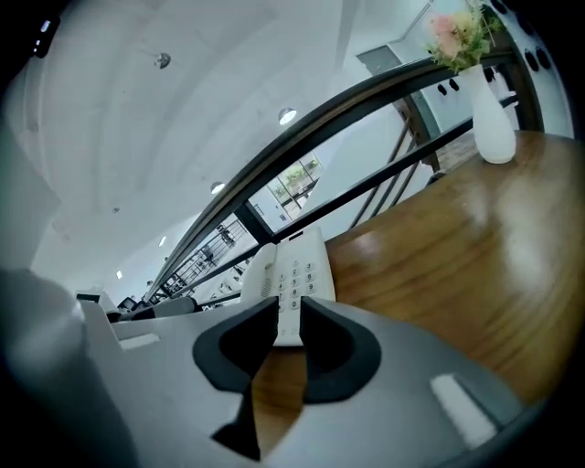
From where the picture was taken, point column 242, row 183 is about 49 cm away.
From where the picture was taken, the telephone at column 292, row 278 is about 29 cm away.
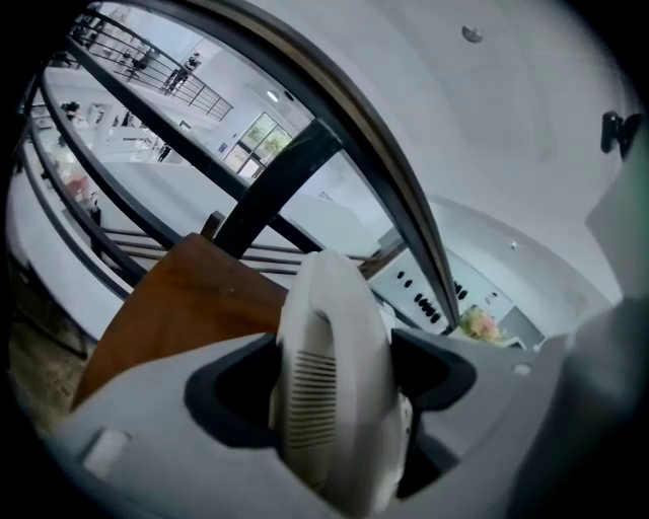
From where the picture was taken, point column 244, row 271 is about 24 cm away.
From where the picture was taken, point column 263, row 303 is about 22 cm away.
